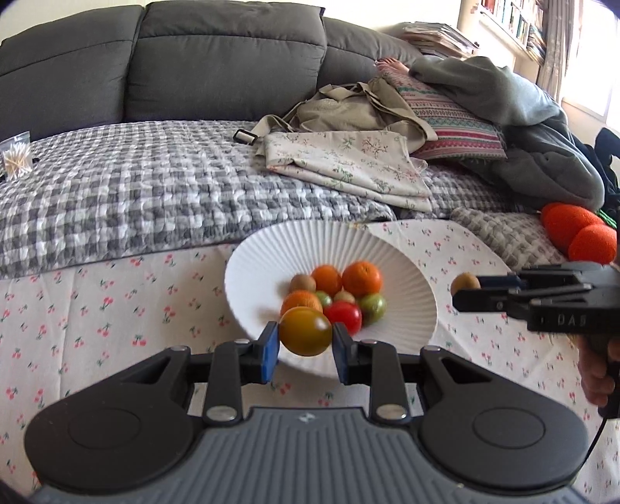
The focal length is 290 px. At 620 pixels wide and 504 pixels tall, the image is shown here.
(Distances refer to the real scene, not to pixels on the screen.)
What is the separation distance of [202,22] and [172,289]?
801 millimetres

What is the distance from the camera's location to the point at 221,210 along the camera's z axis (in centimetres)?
35.8

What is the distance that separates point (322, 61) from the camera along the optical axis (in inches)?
30.21

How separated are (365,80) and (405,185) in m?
0.578

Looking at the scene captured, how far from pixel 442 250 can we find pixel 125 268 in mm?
445

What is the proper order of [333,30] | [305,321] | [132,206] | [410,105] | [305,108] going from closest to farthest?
[305,321] → [132,206] → [410,105] → [305,108] → [333,30]

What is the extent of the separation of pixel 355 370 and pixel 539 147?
0.794m

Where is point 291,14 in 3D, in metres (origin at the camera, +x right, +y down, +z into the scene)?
(-0.046, -0.781, 0.665)

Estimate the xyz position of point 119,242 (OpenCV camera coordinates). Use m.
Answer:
(-0.223, -0.021, 0.294)

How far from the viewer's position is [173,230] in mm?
325

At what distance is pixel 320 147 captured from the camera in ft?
1.826

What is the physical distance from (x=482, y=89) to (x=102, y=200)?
0.802 meters

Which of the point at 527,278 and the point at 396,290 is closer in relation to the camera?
the point at 527,278

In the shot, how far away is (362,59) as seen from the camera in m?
0.813

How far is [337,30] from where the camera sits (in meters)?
0.768

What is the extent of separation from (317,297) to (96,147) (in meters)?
0.538

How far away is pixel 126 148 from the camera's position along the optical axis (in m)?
0.441

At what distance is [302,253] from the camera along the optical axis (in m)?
0.334

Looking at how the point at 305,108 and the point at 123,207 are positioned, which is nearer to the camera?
the point at 123,207

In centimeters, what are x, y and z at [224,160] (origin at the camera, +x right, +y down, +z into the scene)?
(-13.3, -16.2, 43.4)

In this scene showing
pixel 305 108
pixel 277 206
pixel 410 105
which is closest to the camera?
pixel 277 206

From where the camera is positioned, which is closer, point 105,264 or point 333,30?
point 105,264

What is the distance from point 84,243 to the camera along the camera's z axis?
0.273 meters
